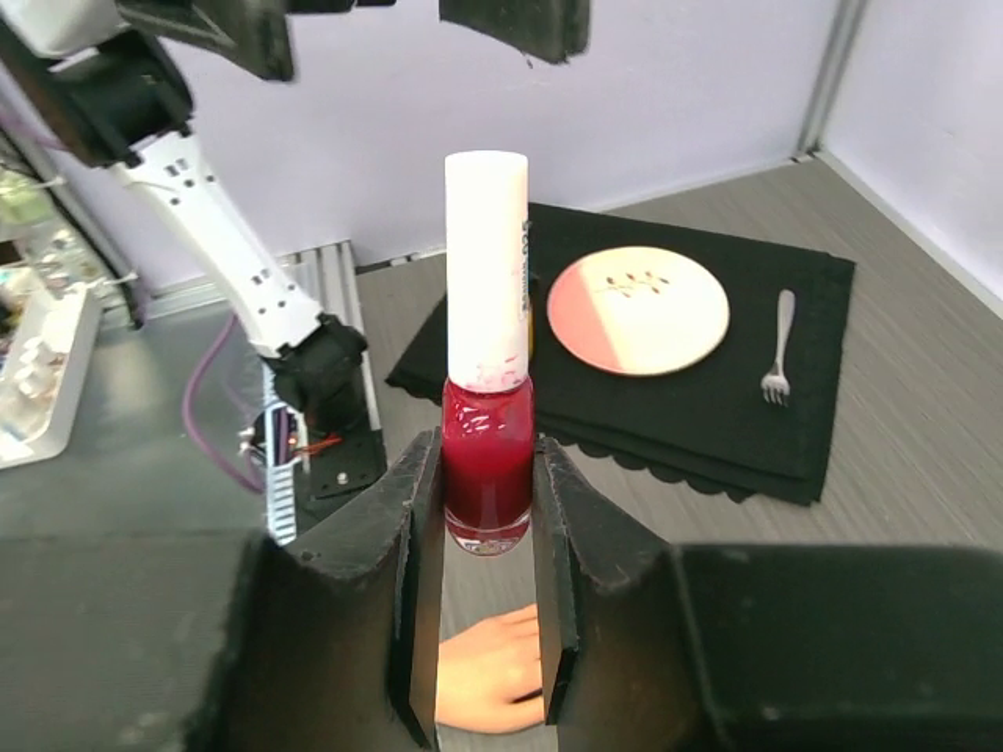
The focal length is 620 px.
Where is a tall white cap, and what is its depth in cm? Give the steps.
Pixel: (486, 180)
Opposite edges: (486, 151), (486, 392)
Span in the image = 392 − 151 = 241 px
Real span ≈ 4.4 cm
Distance from the camera = focal length × real span / span in the image = 620 × 4.4 / 241 = 11.3 cm
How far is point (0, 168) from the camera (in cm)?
67.9
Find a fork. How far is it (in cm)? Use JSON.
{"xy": [774, 384], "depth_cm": 64.1}
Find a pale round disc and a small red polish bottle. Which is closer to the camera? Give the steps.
Pale round disc: at (635, 312), depth ≈ 72.7 cm
Small red polish bottle: at (489, 434), depth ≈ 12.1 cm
Comparison: 12.1 < 72.7
Closer: small red polish bottle
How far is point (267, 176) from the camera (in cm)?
78.3
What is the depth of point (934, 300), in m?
0.708
